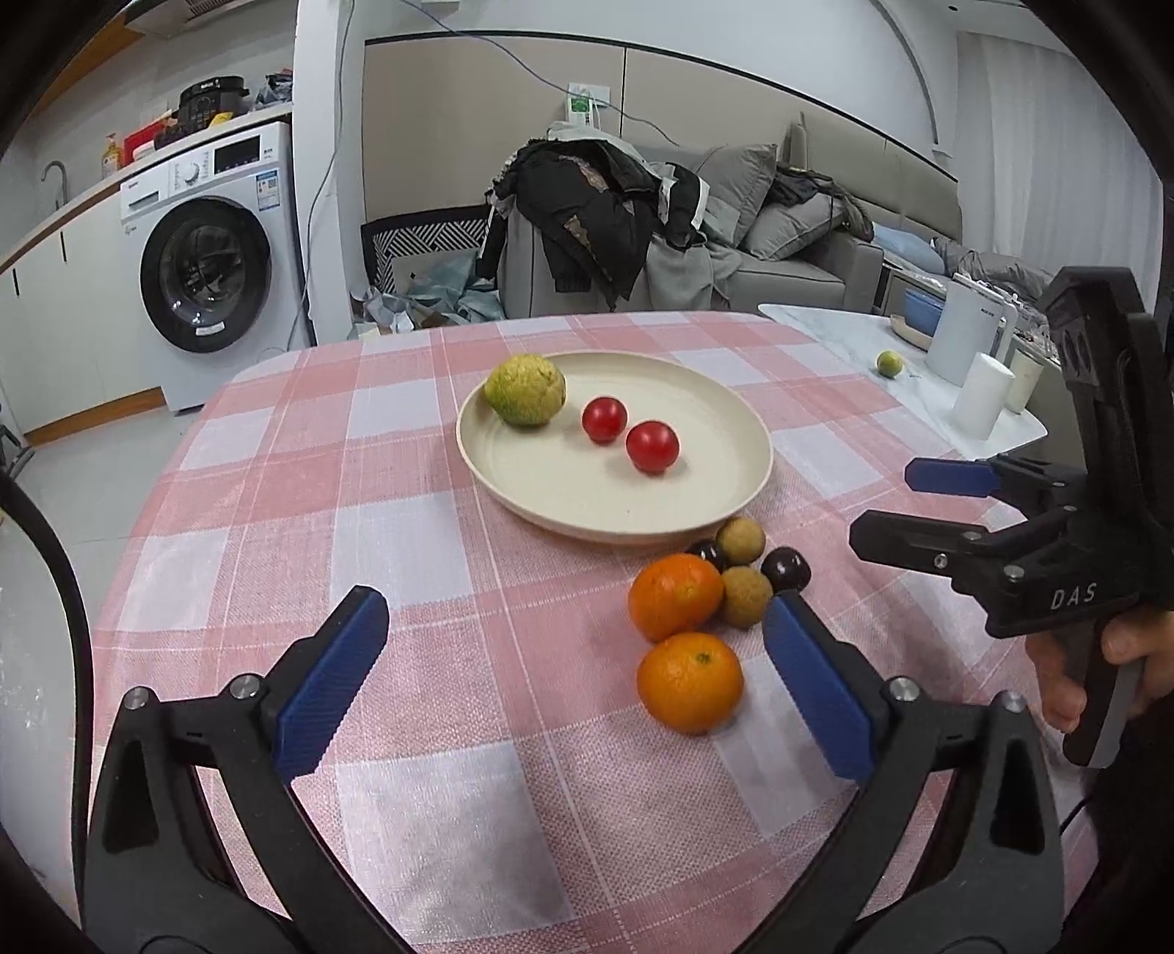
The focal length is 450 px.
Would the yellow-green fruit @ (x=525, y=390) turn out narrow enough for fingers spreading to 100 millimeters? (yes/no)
yes
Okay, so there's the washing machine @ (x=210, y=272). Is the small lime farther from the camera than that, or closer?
closer
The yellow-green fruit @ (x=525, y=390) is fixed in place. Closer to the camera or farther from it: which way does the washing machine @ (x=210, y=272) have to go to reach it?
closer
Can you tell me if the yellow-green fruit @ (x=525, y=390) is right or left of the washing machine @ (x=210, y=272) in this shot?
right
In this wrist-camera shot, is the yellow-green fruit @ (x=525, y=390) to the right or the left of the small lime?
left
